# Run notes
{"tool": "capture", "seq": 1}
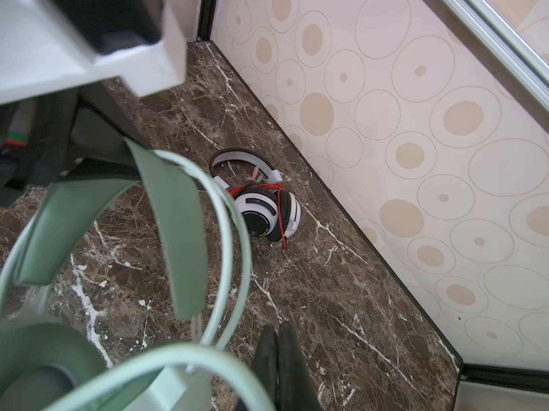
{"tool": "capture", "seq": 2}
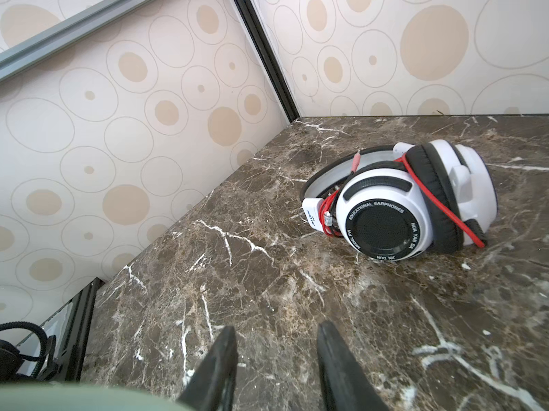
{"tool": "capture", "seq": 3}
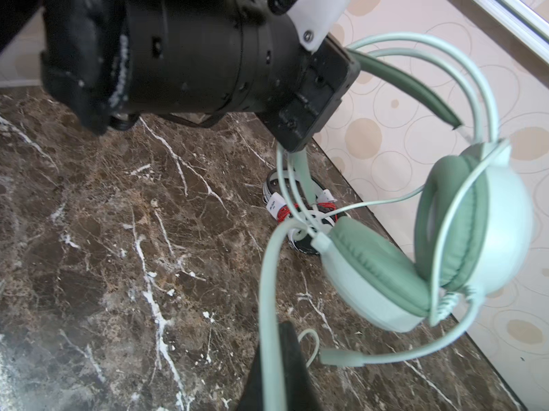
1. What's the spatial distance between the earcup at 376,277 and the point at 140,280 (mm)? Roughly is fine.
336 millimetres
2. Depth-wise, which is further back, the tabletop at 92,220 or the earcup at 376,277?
the tabletop
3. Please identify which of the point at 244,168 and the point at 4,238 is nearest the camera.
the point at 4,238
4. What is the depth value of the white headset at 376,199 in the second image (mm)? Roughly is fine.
211 millimetres
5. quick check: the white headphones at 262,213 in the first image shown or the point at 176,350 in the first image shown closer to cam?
the point at 176,350 in the first image shown
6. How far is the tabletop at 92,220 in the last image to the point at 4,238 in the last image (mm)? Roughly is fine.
94 millimetres
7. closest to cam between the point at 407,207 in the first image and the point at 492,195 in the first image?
the point at 492,195 in the first image
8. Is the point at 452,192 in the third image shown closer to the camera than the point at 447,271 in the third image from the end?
yes
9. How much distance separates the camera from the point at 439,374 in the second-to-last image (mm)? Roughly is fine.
177 millimetres
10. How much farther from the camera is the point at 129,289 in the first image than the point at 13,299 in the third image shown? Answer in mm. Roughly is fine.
80 millimetres
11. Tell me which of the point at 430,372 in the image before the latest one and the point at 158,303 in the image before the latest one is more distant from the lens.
the point at 158,303 in the image before the latest one
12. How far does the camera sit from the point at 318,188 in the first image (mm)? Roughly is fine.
637 millimetres
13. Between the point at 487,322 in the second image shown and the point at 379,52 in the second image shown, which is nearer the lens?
the point at 487,322 in the second image shown
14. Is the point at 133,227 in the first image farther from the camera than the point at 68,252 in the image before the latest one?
no
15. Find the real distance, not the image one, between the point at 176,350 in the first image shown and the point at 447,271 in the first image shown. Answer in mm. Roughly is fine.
674 millimetres
